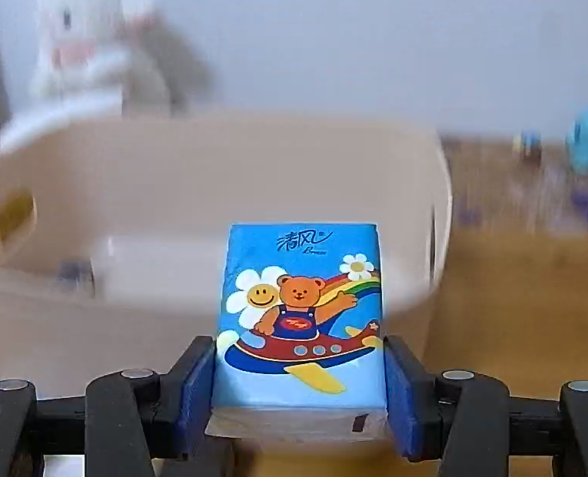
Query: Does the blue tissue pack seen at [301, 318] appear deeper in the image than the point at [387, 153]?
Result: no
